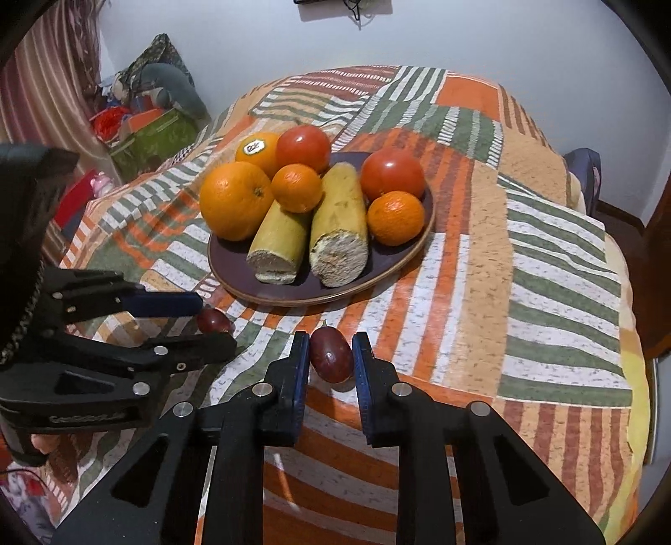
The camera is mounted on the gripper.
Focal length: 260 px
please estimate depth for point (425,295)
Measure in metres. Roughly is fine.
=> ~0.15 metres.
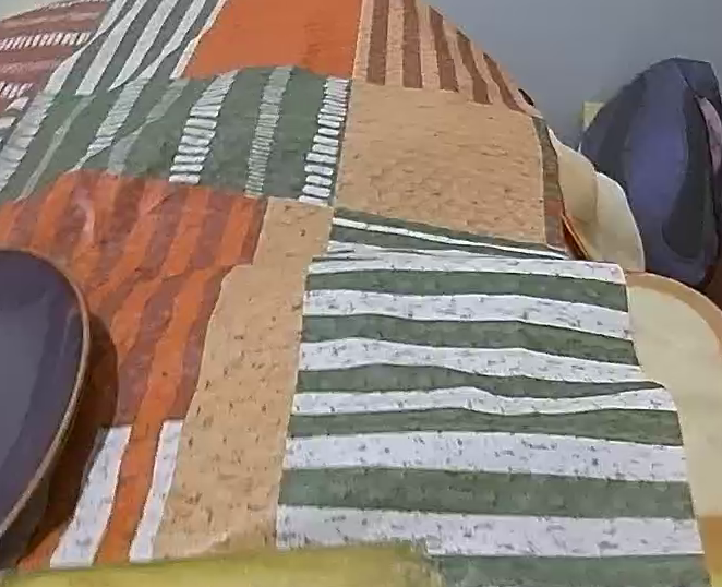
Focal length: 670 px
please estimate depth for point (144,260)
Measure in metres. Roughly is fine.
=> ~0.32 metres.
